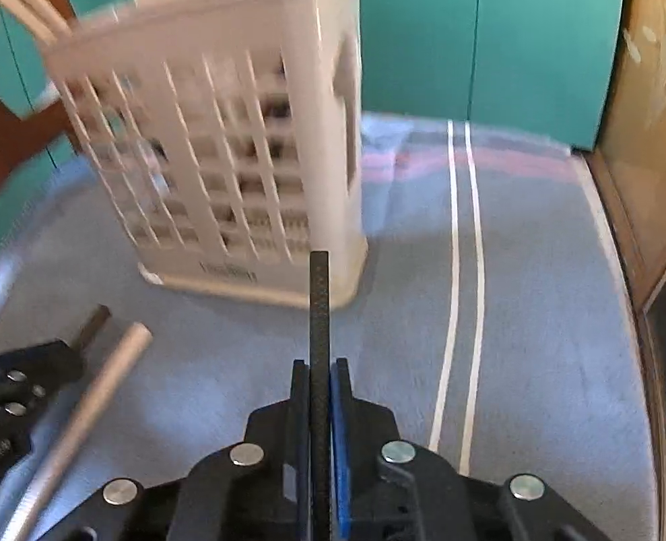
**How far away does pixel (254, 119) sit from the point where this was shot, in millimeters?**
About 146 millimeters

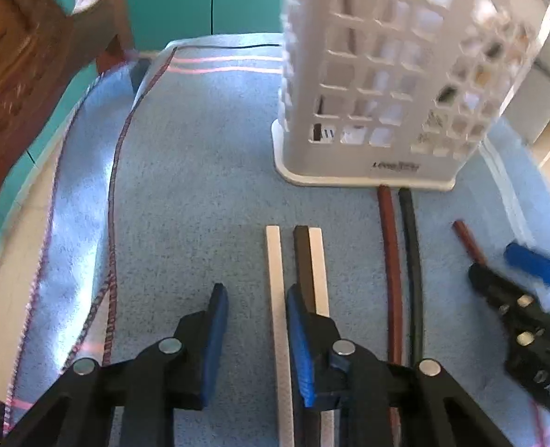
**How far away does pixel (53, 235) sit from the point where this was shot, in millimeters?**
About 123 millimeters

